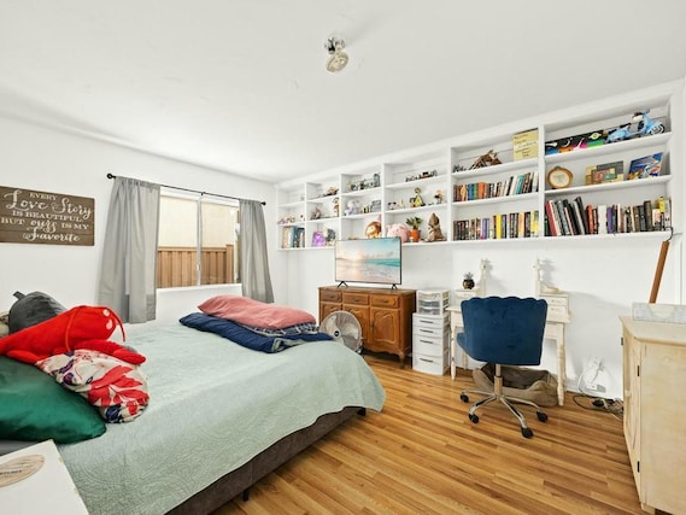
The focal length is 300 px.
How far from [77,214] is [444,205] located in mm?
3772

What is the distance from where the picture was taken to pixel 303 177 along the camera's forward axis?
450 centimetres

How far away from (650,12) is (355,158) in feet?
8.53

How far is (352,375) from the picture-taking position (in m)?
2.09

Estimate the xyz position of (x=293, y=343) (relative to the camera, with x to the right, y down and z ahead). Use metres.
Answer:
(-0.36, 0.60, 2.11)

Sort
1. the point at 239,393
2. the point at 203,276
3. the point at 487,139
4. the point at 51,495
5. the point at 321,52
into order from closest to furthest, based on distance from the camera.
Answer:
the point at 51,495
the point at 239,393
the point at 321,52
the point at 487,139
the point at 203,276

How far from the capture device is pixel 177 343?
7.06ft

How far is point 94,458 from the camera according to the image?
944 millimetres

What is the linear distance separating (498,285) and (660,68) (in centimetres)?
196

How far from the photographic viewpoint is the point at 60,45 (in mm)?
1646

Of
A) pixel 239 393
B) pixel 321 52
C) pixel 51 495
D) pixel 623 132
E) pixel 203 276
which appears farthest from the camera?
pixel 203 276

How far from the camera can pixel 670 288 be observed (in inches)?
97.3

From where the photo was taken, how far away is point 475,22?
1.65m

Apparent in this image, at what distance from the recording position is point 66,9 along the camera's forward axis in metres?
1.41

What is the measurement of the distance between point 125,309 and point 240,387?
2.45m

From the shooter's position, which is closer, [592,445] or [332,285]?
[592,445]

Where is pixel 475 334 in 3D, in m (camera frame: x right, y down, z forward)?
(0.98, 0.58, 2.32)

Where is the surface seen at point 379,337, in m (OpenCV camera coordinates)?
(0.40, 0.92, 3.52)

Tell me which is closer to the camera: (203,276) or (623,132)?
(623,132)

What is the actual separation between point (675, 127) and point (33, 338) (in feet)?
13.5

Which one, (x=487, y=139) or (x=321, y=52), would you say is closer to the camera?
(x=321, y=52)

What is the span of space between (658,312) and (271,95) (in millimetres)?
2803

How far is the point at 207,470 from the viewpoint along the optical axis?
121 cm
